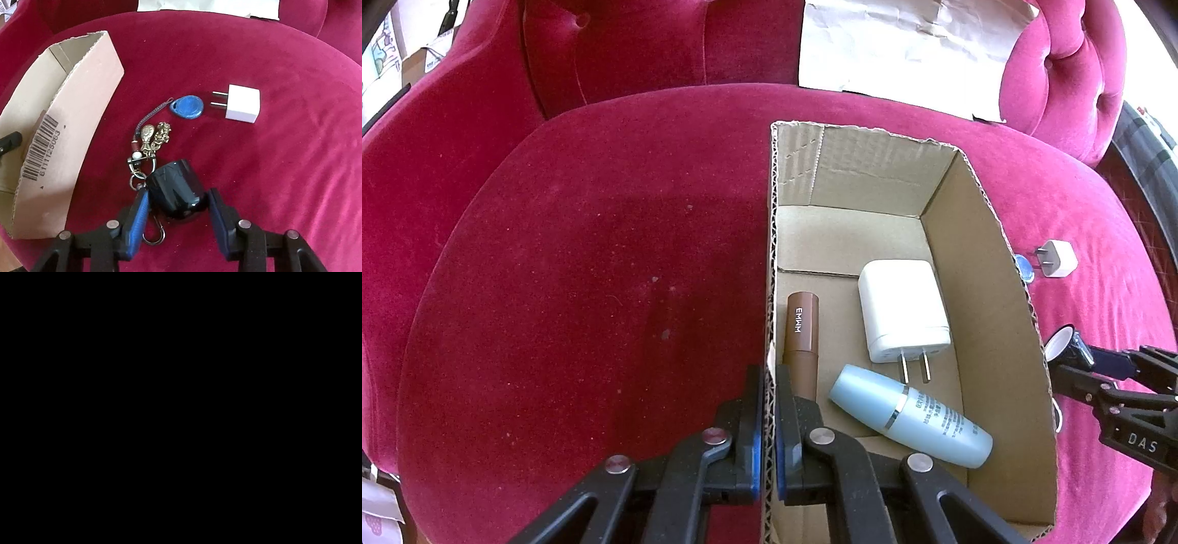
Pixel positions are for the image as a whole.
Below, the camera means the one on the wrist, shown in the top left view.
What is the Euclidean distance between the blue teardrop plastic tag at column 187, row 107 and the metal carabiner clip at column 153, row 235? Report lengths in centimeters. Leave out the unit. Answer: 12.4
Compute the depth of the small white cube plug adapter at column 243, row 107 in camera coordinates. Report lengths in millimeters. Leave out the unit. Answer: 135
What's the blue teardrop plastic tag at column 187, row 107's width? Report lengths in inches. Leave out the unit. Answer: 1.4
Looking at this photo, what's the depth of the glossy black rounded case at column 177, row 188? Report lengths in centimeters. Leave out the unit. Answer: 10.9
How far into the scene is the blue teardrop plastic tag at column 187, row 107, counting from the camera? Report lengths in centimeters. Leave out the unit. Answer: 16.2
